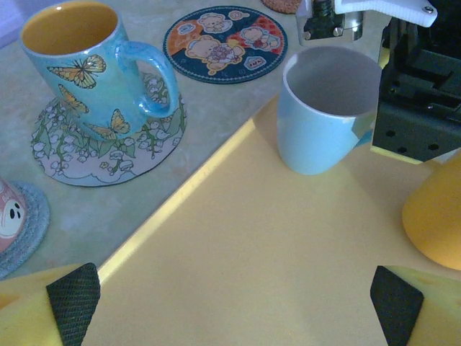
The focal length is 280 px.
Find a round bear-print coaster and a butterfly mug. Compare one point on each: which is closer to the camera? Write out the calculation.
Round bear-print coaster: at (225, 43), depth ≈ 41.2 cm
Butterfly mug: at (86, 65), depth ≈ 23.2 cm
Depths: 23.2 < 41.2
Answer: butterfly mug
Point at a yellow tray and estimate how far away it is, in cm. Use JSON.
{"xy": [252, 238], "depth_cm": 26.1}
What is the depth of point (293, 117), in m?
0.229
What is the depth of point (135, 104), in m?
0.294
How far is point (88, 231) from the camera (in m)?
0.269
